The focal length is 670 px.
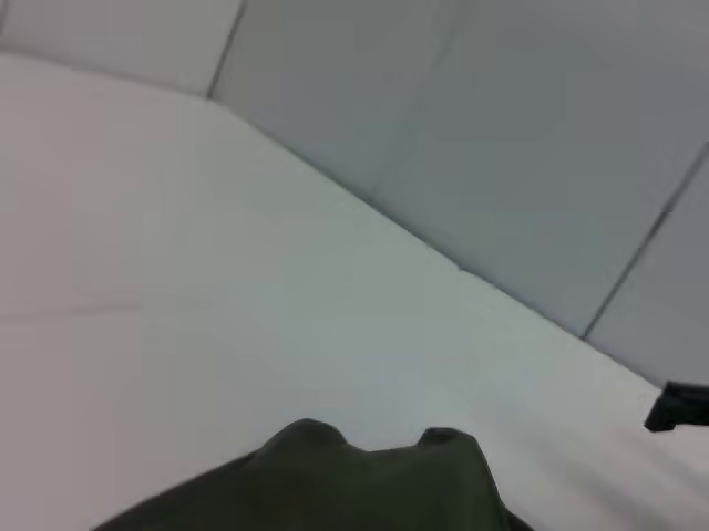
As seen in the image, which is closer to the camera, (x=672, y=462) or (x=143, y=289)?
(x=143, y=289)

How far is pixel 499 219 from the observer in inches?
37.09

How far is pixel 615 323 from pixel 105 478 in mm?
701

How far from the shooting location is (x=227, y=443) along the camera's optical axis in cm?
40.1

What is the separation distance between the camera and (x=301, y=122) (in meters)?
1.120

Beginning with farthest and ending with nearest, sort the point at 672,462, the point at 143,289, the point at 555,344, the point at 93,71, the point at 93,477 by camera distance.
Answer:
the point at 93,71, the point at 555,344, the point at 672,462, the point at 143,289, the point at 93,477

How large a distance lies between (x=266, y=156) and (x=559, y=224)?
1.458ft

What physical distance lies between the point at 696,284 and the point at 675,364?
0.333 feet

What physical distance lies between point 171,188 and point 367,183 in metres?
0.395

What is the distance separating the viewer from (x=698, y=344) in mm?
816

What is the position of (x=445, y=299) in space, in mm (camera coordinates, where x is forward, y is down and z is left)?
(805, 35, -118)

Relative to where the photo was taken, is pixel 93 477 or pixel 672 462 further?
pixel 672 462

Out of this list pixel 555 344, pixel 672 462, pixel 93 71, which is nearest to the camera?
pixel 672 462

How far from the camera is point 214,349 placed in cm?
48.7

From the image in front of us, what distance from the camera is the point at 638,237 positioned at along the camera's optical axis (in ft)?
2.759

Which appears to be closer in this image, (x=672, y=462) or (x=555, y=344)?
(x=672, y=462)

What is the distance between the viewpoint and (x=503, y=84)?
92.5 centimetres

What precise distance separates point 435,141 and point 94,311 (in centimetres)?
64.1

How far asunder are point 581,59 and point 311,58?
0.430 m

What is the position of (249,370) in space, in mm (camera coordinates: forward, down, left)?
(482, 72, 70)

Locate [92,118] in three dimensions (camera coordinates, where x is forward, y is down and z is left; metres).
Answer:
(0.828, -0.184, 0.310)

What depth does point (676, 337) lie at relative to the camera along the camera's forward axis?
0.829m

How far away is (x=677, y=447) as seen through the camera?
688 mm
